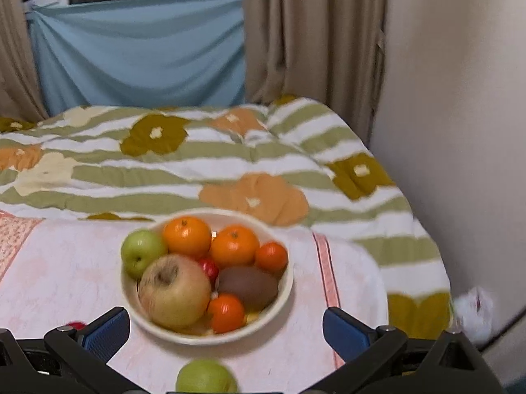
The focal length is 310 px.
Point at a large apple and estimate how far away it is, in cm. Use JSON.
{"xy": [174, 289], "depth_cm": 27.7}
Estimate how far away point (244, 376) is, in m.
0.277
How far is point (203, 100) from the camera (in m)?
1.456
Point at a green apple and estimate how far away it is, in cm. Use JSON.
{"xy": [143, 247], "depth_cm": 32.1}
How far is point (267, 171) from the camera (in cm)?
85.4
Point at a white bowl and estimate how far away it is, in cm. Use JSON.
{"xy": [220, 215], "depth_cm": 40.8}
